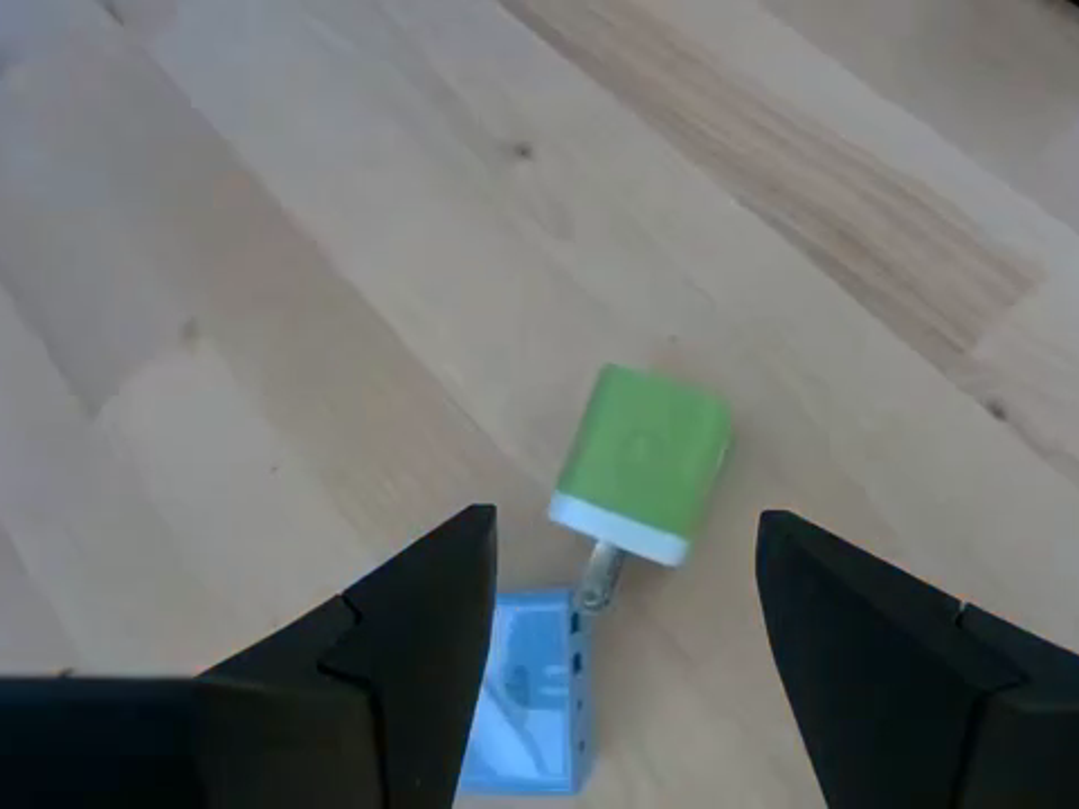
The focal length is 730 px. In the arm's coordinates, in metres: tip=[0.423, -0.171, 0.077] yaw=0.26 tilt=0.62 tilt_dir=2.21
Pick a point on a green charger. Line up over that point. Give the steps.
Green charger: pixel (644, 464)
Going straight down, the gripper lands at: (665, 550)
Offset right in the image ≈ -0.003 m
Offset up in the image ≈ 0.018 m
Image right, in the arm's axes = (cos(yaw), sin(yaw)) = (cos(0.26), sin(0.26)) = (0.966, 0.257)
Image up, in the arm's axes = (-sin(yaw), cos(yaw)) = (-0.257, 0.966)
Move = offset right × image right + offset up × image up = -0.003 × (0.966, 0.257) + 0.018 × (-0.257, 0.966) = (-0.008, 0.017) m
New position = tip + move = (0.423, -0.171) + (-0.008, 0.017) = (0.415, -0.154) m
Length of the move = √((-0.008)² + 0.017²) = 0.019 m
Lined up already (within 0.02 m)? 0.019 < 0.02, so yes
